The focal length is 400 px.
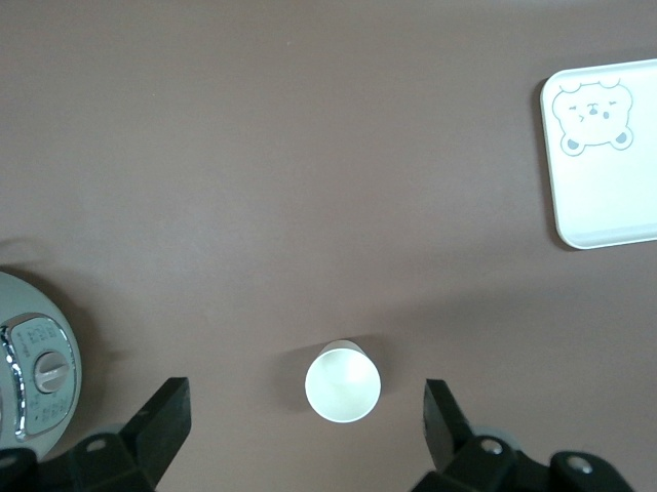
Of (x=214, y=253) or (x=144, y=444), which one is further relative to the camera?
(x=214, y=253)

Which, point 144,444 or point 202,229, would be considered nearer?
point 144,444

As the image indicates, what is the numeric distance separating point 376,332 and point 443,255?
12.6 cm

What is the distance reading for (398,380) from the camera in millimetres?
489

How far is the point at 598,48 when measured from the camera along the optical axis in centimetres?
49.5

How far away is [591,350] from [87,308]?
625 mm

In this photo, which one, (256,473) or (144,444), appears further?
(256,473)

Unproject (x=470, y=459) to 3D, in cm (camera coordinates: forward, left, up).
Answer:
(9.9, -3.5, -5.2)

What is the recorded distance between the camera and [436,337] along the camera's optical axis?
19.30 inches

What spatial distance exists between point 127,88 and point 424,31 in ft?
1.215

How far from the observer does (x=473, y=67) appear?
1.611 feet

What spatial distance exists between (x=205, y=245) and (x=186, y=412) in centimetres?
35.5

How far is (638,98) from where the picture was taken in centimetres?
49.5

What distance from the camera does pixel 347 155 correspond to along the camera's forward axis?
48.7cm

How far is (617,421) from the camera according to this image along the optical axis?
0.496m

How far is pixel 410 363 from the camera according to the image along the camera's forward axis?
0.490 m

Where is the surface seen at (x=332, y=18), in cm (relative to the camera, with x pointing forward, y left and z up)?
(48.6, 0.0, 28.5)
